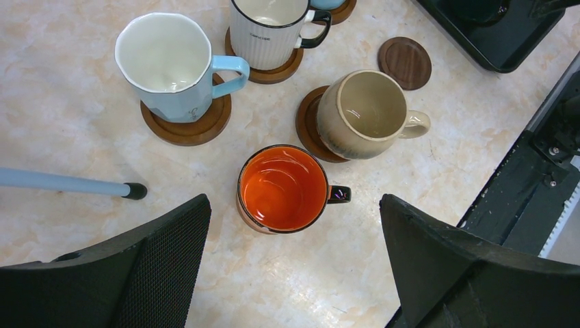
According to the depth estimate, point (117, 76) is 37.1 cm from the camera.
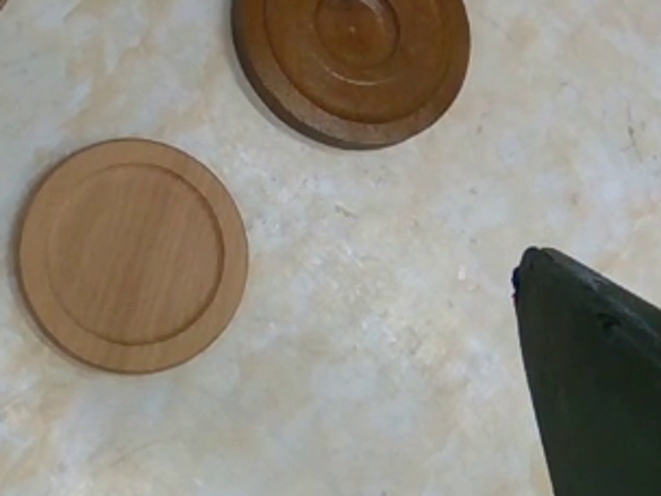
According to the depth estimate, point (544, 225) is 43.9 cm from the camera.
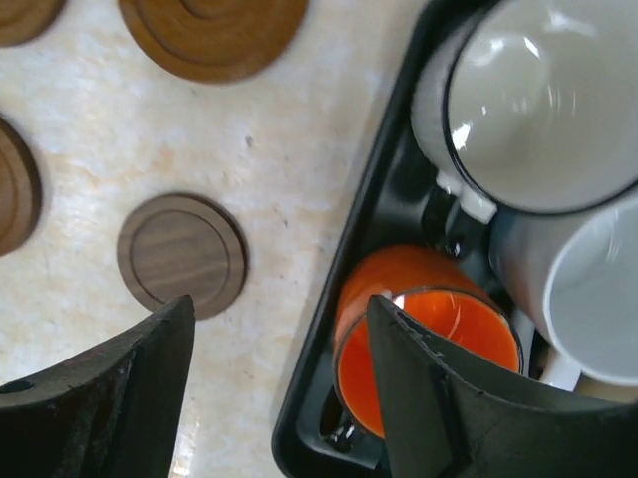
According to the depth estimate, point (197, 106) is 26.2 cm from the camera.
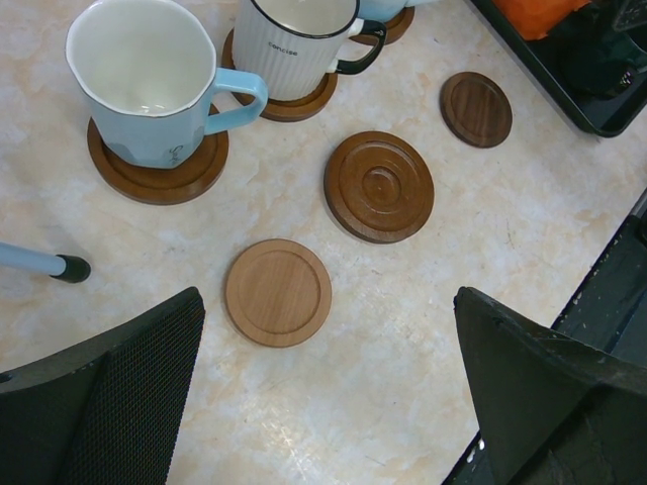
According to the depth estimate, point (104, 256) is 33.7 cm from the camera.
